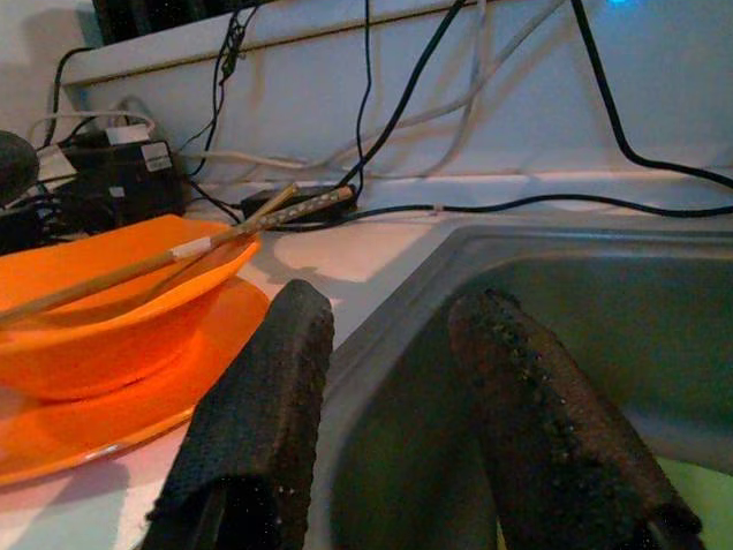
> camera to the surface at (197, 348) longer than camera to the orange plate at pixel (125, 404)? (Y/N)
Y
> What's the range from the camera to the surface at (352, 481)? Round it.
20 centimetres
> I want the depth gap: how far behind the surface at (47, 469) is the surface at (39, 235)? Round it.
29 centimetres
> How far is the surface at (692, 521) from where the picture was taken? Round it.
5 centimetres
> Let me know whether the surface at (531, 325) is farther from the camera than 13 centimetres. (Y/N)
N
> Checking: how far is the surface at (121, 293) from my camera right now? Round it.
28 centimetres
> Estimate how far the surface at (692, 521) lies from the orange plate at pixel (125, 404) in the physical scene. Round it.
24 centimetres
